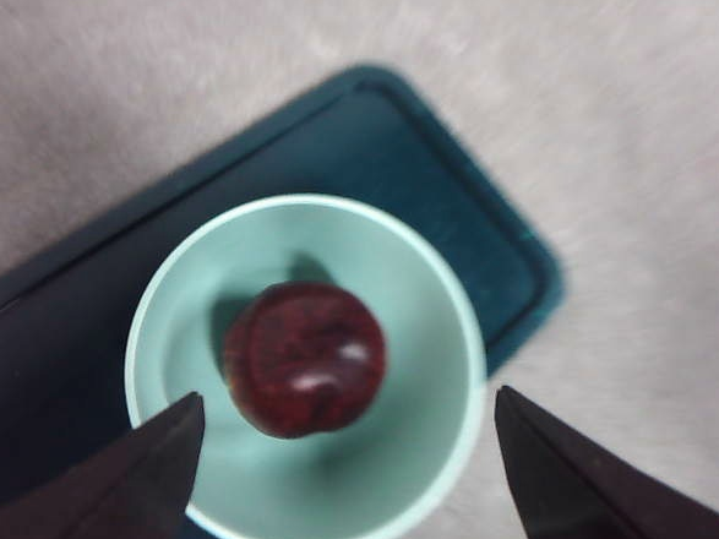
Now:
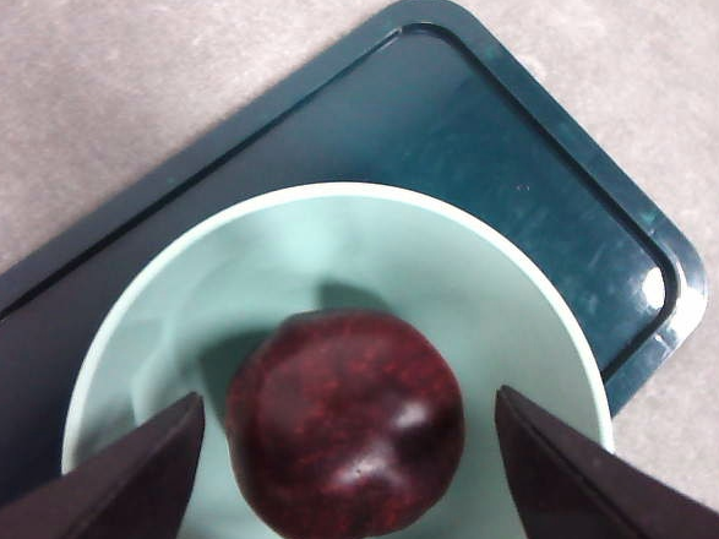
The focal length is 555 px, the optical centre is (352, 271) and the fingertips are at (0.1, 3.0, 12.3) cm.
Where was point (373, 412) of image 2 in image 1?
[327, 342]
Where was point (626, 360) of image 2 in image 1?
[506, 334]
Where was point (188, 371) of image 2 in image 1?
[195, 321]
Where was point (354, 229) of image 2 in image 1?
[319, 226]
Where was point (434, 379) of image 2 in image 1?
[368, 326]
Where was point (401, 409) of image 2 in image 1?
[346, 342]
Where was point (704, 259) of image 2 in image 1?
[568, 267]
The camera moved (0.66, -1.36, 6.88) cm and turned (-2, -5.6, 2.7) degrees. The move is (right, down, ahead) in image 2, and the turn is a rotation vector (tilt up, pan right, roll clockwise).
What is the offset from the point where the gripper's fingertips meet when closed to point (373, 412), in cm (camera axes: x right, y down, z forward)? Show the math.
Same point in image 1: (327, 342)
Lens distortion: small
Corrected for the turn = (327, 342) rotated by (2, 5.6, -2.7) degrees = (384, 322)
Disparity in y = 322 − 412 = -90 px
Pixels from centre = 322 − 271 = 51 px
Depth = (focal length × move down − pixels from centre × move ahead) ÷ disparity = (555 × (-1.36) − 51 × 6.88) ÷ (-90) = (-754.8 − 350.88) ÷ (-90) = -1105.68 ÷ (-90) = 12.3 cm
Right of the camera = (x − centre x) × depth ÷ focal length = (373 − 352) × 12.3 ÷ 555 = 0.5 cm
Down from the camera = (y − centre y) × depth ÷ focal length = (412 − 271) × 12.3 ÷ 555 = 3.1 cm
From the fingertips = (right, down, depth) − fingertips = (0.5, 3.1, 12.3) − (0.1, 3.0, 12.3) = (0.4, 0.1, 0.0) cm
Would closing now pinch that exact spot? yes
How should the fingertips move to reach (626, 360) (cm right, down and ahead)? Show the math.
Same point in image 1: (506, 334)
Lens distortion: small
Corrected for the turn = (506, 334) rotated by (2, 5.6, -2.7) degrees = (568, 307)
Disparity in x = 568 − 626 = -58 px
Pixels from centre = 568 − 352 = 216 px
Depth = (focal length × move right − pixels from centre × move ahead) ÷ disparity = (555 × 0.66 − 216 × 6.88) ÷ (-58) = (366.3 − 1486.08) ÷ (-58) = -1119.78 ÷ (-58) = 19.3 cm
Right of the camera = (x − centre x) × depth ÷ focal length = (626 − 352) × 19.3 ÷ 555 = 9.5 cm
Down from the camera = (y − centre y) × depth ÷ focal length = (360 − 271) × 19.3 ÷ 555 = 3.1 cm
From the fingertips = (right, down, depth) − fingertips = (9.5, 3.1, 19.3) − (0.1, 3.0, 12.3) = (9.4, 0.1, 7.0) cm
Would closing now pinch that exact spot? no
